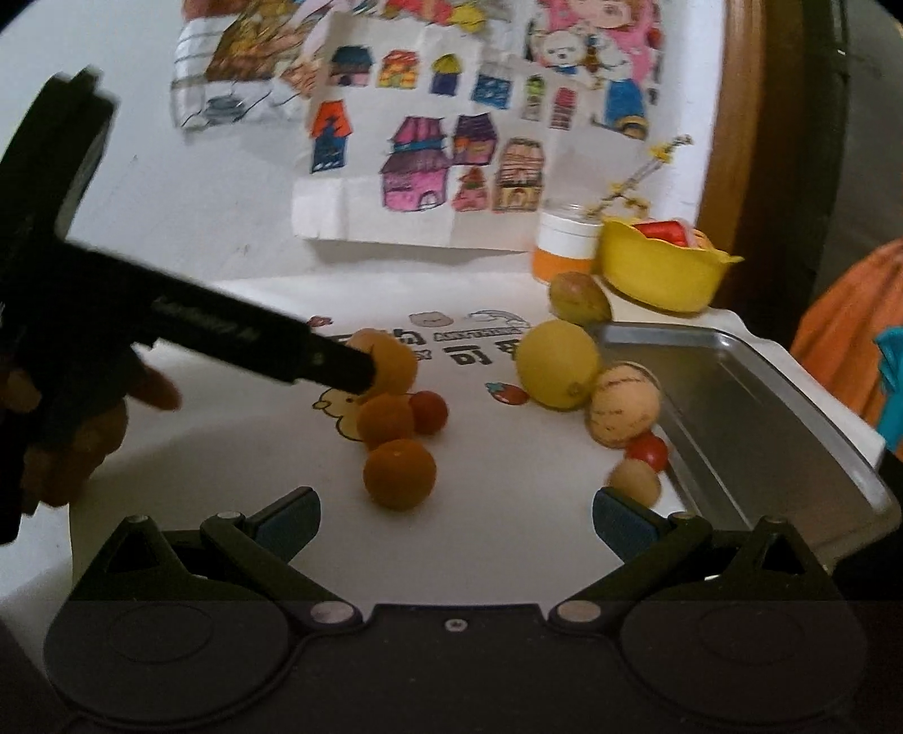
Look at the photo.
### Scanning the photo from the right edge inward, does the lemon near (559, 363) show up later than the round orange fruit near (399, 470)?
no

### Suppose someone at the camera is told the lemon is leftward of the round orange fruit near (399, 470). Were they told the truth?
no

